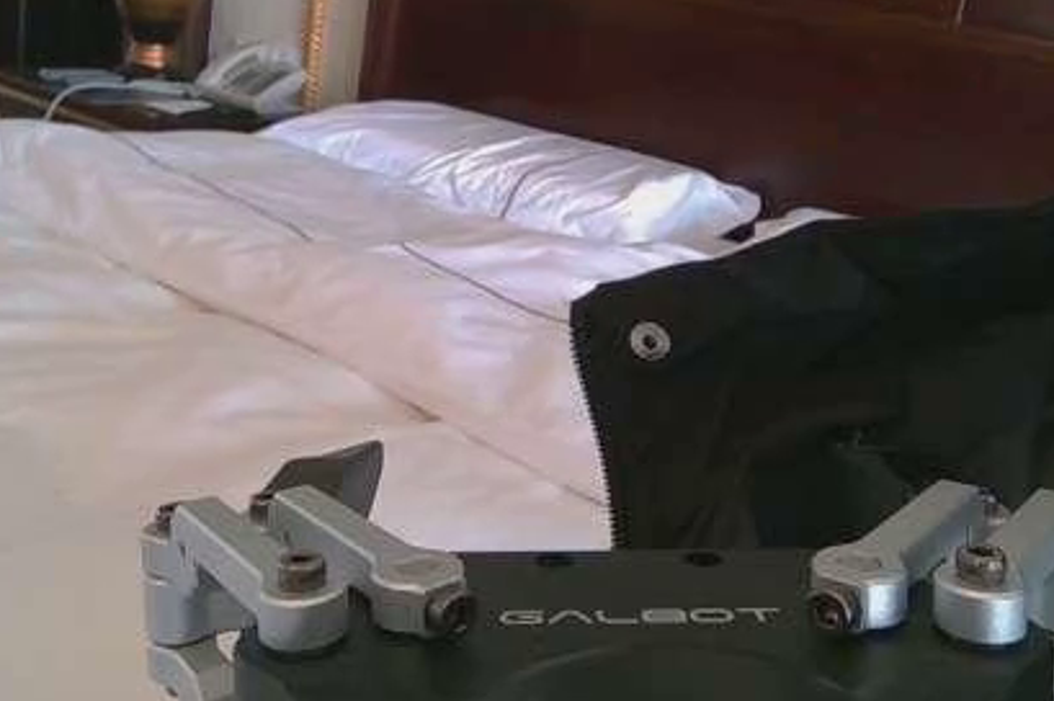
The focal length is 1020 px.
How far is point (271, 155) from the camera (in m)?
1.492
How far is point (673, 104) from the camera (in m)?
1.884
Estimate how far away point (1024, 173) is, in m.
1.576
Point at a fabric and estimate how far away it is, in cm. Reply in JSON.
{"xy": [539, 179], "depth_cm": 162.8}
